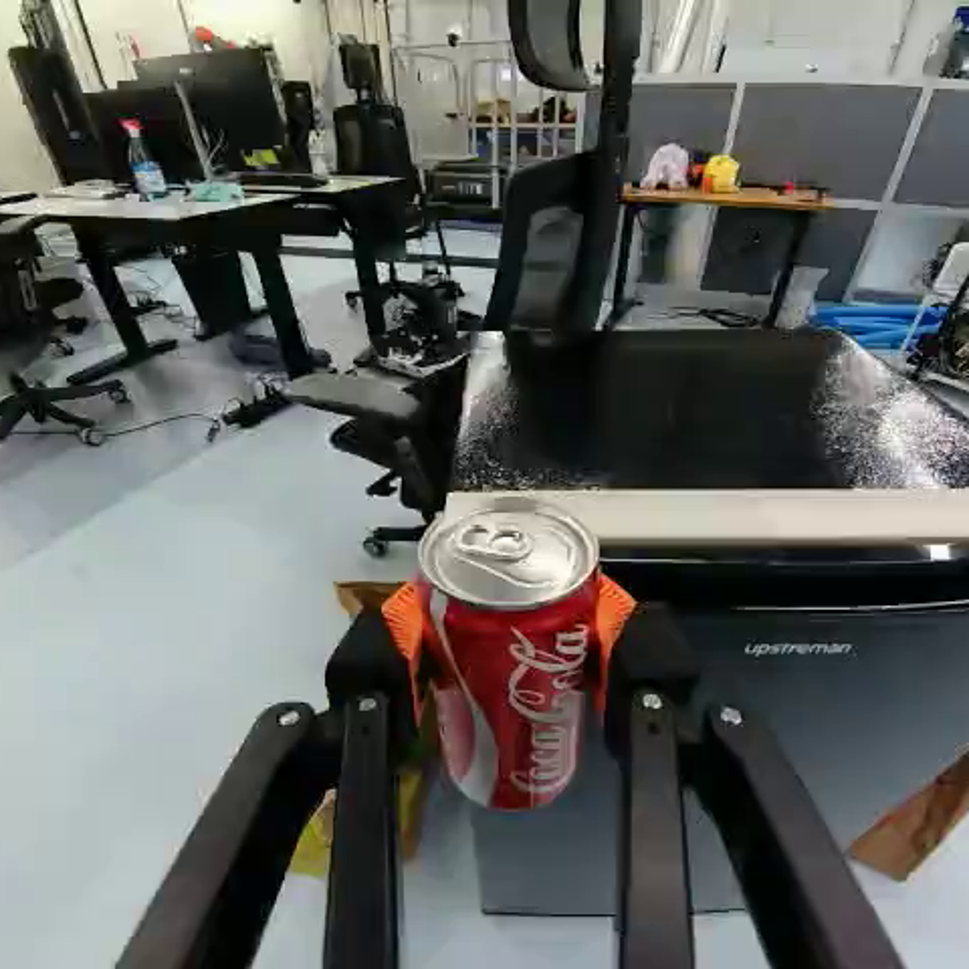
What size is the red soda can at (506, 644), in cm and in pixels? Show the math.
True span ≈ 11.5 cm
Edge pixels: (503, 808), (510, 499)
Span in the image = √((510 − 503)² + (808 − 499)²) = 309 px
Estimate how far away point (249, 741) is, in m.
0.116
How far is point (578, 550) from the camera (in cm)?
15.1
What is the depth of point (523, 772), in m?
0.171
